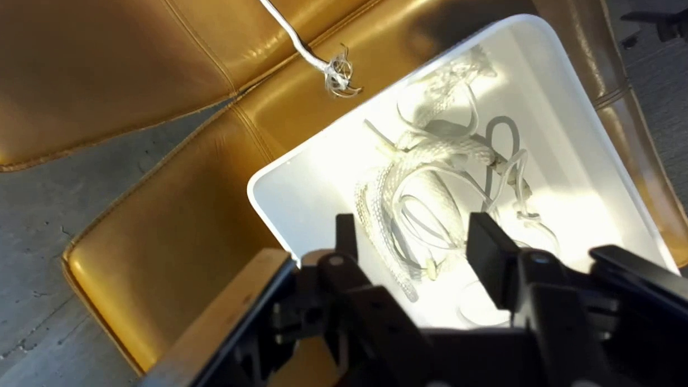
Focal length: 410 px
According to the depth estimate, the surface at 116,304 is 14 inches from the camera.
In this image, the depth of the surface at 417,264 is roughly 22 inches.
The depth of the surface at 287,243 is 16 inches.
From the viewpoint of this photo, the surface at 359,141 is 20 inches away.
